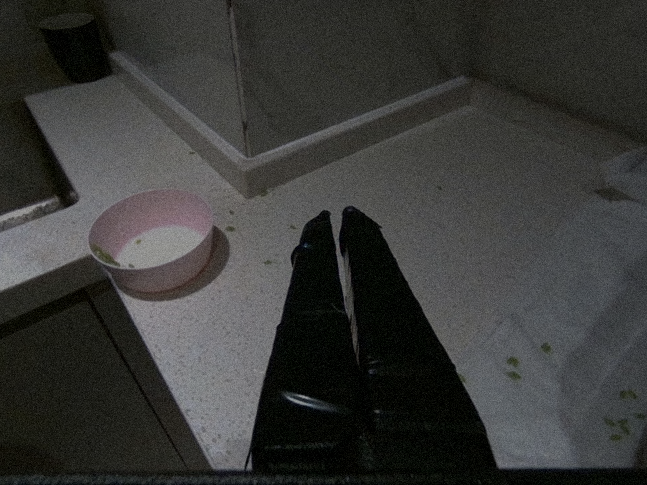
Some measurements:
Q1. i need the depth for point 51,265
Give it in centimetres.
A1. 44.1

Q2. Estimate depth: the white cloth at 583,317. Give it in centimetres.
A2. 39.1

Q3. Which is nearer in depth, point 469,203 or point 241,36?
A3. point 241,36

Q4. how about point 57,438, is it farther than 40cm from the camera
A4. Yes.

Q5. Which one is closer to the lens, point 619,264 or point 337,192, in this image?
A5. point 619,264

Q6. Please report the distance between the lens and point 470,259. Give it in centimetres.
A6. 44.9

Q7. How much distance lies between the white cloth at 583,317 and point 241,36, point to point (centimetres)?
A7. 41.4

